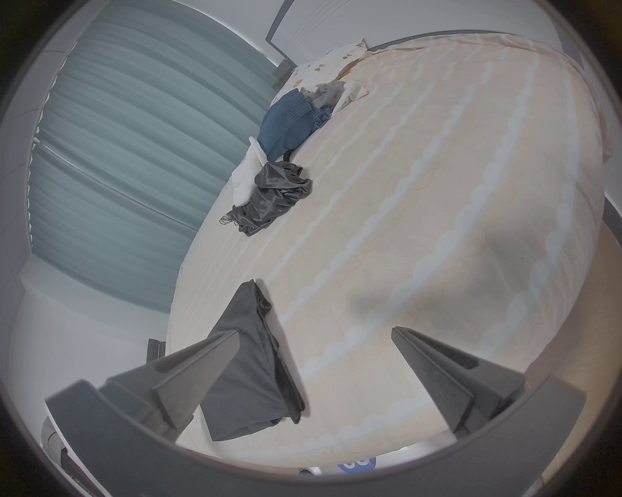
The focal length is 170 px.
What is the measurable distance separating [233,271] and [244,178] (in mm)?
222

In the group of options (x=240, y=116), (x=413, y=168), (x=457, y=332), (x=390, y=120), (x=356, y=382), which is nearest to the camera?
(x=457, y=332)

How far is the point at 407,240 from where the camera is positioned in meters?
0.144

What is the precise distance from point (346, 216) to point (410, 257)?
9.6 centimetres

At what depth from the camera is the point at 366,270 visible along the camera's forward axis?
0.162 m

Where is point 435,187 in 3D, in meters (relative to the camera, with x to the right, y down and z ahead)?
(0.124, -0.061, 0.138)

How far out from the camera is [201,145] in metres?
1.142

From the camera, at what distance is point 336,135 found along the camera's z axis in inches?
12.12

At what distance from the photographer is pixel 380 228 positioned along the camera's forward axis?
16.8 centimetres

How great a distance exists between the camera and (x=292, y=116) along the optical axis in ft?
1.108

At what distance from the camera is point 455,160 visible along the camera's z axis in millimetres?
127

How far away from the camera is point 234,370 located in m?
0.215

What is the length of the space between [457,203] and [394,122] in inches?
7.03

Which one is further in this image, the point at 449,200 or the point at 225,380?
the point at 225,380

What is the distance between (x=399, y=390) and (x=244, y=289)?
0.255 metres

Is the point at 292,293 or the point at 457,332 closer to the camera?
the point at 457,332

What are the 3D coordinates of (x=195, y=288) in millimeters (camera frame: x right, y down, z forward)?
(-485, 169, 618)

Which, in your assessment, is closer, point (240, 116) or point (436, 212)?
point (436, 212)

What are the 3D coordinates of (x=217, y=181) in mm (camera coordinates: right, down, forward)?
(-866, -634, 1387)

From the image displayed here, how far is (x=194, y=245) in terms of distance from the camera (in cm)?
112.5

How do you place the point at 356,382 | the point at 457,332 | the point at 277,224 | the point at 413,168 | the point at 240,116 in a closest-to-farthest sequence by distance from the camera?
1. the point at 457,332
2. the point at 356,382
3. the point at 413,168
4. the point at 277,224
5. the point at 240,116

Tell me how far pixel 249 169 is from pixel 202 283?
462mm

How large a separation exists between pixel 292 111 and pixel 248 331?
0.466 metres
